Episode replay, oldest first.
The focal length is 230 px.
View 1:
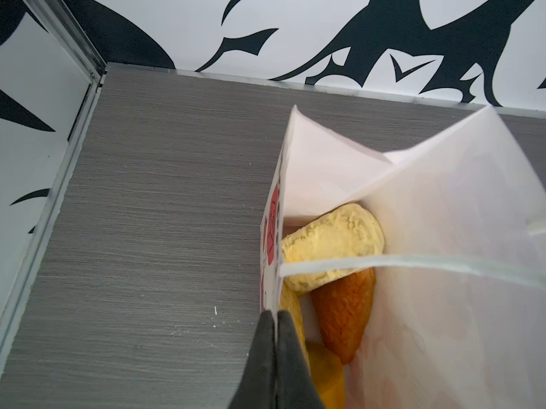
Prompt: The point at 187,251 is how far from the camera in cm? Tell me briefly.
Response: The depth is 33.6 centimeters.

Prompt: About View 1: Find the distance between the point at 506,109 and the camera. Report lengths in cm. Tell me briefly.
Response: The depth is 48.5 centimeters.

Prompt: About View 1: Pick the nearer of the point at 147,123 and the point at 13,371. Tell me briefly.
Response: The point at 13,371 is closer to the camera.

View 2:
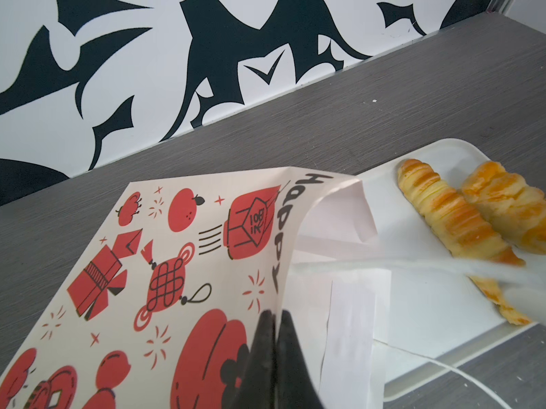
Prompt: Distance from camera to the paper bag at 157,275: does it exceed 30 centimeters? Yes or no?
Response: no

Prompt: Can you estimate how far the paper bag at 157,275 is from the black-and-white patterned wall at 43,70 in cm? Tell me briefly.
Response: It comes to 35.9 centimeters.

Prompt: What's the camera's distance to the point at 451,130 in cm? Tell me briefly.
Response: 37.1 centimeters or so.

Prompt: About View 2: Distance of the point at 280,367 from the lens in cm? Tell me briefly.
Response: It's 7.1 centimeters away.

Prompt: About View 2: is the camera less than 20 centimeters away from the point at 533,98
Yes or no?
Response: no

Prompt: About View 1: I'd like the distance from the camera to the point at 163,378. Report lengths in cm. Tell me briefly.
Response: Roughly 29.3 centimeters from the viewpoint.

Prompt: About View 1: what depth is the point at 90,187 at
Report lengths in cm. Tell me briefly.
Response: About 35.0 centimeters from the camera.

